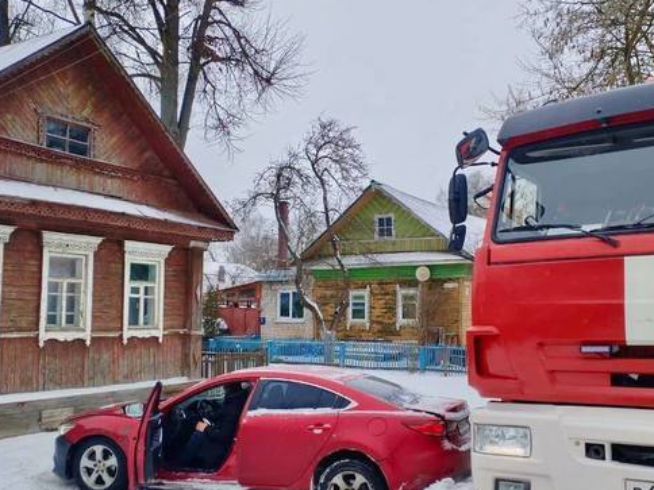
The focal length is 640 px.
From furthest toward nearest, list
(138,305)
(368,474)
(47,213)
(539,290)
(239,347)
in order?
(239,347) → (138,305) → (47,213) → (368,474) → (539,290)

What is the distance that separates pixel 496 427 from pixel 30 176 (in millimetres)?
10804

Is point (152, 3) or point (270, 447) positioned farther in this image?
point (152, 3)

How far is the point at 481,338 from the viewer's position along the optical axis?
3.57 m

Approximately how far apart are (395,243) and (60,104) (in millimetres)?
17743

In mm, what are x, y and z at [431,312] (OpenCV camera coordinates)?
(4210, 2715, 25463)

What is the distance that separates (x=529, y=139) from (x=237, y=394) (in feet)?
14.6

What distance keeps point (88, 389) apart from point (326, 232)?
56.3ft

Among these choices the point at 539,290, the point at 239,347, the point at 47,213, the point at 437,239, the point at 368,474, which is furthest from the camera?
the point at 437,239

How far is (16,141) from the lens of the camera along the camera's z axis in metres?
11.8

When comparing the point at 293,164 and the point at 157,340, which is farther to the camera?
the point at 293,164

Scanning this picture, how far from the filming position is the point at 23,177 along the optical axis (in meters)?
11.9

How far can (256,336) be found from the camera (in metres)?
30.8

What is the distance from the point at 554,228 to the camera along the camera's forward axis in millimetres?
3512

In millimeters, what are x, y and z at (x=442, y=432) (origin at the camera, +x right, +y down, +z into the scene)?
(1032, 1680, 5590)

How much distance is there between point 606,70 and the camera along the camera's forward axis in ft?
45.7

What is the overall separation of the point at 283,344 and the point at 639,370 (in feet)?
62.2

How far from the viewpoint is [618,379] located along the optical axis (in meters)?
3.14

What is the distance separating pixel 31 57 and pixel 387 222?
1909cm

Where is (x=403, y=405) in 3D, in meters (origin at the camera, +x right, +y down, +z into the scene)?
(0.71, 1.49, 5.83)

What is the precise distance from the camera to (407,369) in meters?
19.3

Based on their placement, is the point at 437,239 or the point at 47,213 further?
the point at 437,239

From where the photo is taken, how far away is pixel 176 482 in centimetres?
652
